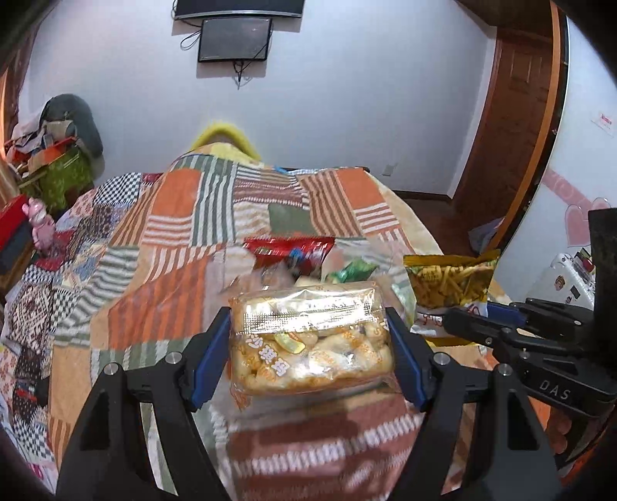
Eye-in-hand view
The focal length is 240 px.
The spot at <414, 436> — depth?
Around 15.8 cm.
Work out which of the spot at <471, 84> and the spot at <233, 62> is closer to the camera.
The spot at <233, 62> is in front.
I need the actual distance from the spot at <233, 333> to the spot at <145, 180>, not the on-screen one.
Estimated: 94.0 cm.
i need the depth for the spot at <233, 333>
Its depth is about 9.5 cm.
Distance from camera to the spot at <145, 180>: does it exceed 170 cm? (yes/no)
no
